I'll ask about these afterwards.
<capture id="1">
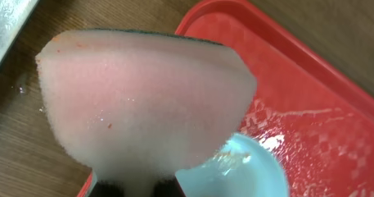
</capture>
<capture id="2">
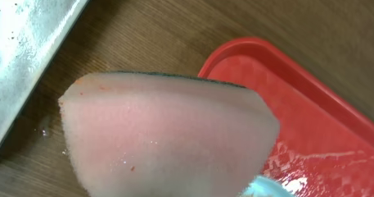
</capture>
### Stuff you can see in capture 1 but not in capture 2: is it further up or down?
Down.

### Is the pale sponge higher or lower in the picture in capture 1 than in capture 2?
Higher.

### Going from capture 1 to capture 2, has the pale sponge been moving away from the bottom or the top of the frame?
The top.

